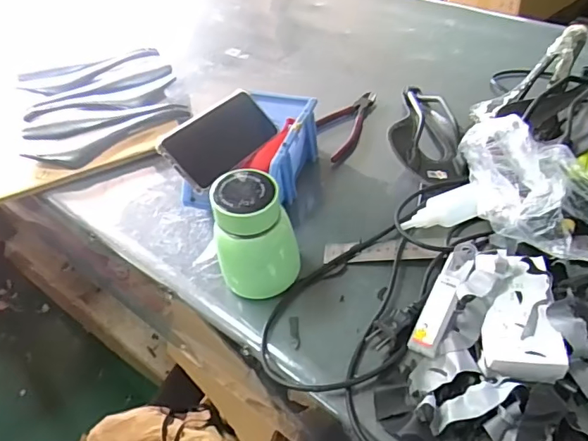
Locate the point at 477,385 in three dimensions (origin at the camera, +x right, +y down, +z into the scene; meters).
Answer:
(0.155, 0.140, 0.420)

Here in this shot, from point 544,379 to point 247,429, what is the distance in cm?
56.7

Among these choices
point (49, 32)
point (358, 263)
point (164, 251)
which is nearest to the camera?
point (358, 263)

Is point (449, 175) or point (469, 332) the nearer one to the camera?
point (469, 332)

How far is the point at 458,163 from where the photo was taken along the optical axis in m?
0.642

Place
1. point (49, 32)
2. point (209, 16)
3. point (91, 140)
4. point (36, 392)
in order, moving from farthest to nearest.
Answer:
point (36, 392), point (49, 32), point (209, 16), point (91, 140)

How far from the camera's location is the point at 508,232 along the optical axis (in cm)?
50.3

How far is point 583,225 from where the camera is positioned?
0.521 metres

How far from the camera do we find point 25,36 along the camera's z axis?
4.214 ft

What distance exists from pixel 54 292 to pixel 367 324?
1.346m

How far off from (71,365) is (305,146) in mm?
1194

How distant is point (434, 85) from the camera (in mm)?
847

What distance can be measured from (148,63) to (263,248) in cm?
53.1

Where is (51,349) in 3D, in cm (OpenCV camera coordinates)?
(-71.9, 38.5, 156.3)

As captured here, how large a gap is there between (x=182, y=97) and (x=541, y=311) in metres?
0.626

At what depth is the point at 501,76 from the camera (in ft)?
2.557

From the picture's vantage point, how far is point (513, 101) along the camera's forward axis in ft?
2.223

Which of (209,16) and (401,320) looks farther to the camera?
(209,16)

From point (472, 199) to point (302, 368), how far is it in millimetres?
262

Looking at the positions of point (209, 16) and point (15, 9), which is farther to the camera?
point (15, 9)

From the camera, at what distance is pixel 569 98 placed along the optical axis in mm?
624

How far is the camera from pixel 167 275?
0.578 m

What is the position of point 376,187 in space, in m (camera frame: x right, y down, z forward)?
(0.106, -0.043, 0.645)
